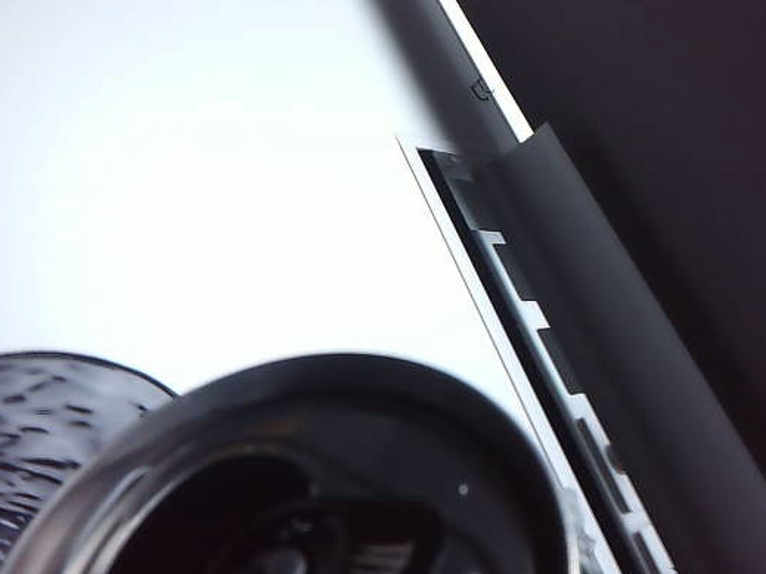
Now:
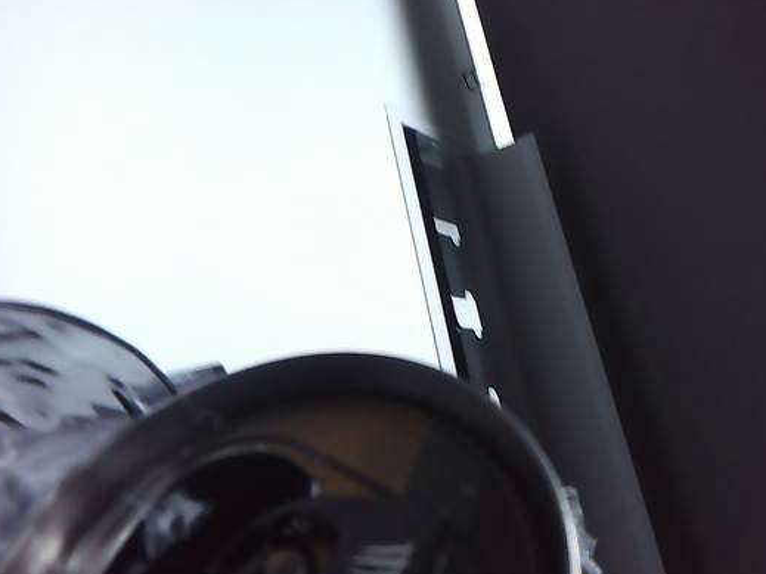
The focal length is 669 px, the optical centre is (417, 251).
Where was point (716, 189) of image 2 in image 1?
[741, 122]
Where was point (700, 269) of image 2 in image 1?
[748, 205]
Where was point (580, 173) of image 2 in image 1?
[605, 146]
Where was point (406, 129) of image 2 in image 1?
[422, 152]
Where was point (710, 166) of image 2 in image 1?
[729, 101]
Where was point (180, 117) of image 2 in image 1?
[199, 196]
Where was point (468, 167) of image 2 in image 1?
[495, 171]
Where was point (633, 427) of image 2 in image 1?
[726, 381]
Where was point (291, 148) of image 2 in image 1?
[310, 197]
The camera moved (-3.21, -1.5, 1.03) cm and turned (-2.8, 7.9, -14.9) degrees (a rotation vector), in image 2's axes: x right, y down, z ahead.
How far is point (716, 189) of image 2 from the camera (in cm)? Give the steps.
In image 1: (741, 122)
Lens distortion: small
With the camera's turn undone = (741, 122) rotated by (2.8, -7.9, 14.9) degrees = (661, 169)
Parallax in x = 661 - 716 = -55 px
Pixels from centre = 661 - 417 = 244 px
Depth = (focal length * move right - pixels from centre * move ahead) / parallax = (669 * (-3.21) - 244 * 1.03) / (-55) = (-2147.49 - 251.32) / (-55) = -2398.81 / (-55) = 43.6 cm
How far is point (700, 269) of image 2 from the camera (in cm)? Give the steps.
In image 1: (748, 205)
Lens distortion: small
With the camera's turn undone = (748, 205) rotated by (2.8, -7.9, 14.9) degrees = (646, 246)
Parallax in x = 646 - 700 = -54 px
Pixels from centre = 646 - 417 = 229 px
Depth = (focal length * move right - pixels from centre * move ahead) / parallax = (669 * (-3.21) - 229 * 1.03) / (-54) = (-2147.49 - 235.87) / (-54) = -2383.36 / (-54) = 44.1 cm
